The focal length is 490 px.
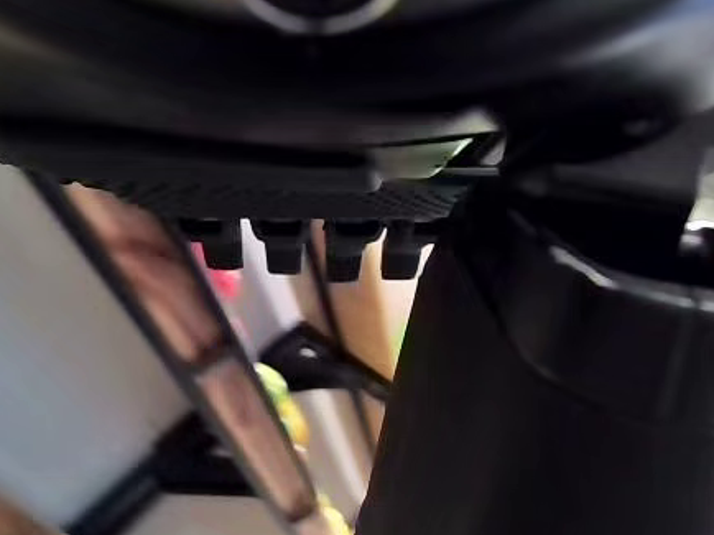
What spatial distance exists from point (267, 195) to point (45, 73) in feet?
0.098

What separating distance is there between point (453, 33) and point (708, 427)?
4.5 cm

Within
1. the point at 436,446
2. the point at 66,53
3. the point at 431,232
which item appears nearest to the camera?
the point at 66,53

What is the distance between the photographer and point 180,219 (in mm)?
108

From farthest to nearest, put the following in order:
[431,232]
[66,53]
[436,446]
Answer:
[431,232], [436,446], [66,53]

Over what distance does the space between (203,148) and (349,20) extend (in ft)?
0.069

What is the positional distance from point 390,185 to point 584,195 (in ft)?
0.076

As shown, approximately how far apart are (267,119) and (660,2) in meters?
0.035

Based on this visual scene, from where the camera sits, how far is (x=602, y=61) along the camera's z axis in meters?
0.047

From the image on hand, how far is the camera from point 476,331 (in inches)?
2.43

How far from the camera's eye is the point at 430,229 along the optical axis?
103mm

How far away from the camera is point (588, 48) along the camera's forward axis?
46 millimetres

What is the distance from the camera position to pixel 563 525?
55 mm

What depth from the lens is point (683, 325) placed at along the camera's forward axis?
48 mm

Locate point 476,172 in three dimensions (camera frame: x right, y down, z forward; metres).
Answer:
(0.014, -0.012, 0.063)

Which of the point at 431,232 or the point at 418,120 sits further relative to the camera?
the point at 431,232

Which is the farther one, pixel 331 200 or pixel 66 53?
pixel 331 200

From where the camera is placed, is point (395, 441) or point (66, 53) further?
point (395, 441)

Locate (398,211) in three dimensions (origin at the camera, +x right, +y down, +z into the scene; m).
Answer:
(0.006, -0.008, 0.075)

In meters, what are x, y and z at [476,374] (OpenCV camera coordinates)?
(0.015, 0.013, 0.061)

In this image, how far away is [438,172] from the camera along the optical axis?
0.063 meters

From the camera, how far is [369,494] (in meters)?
0.089
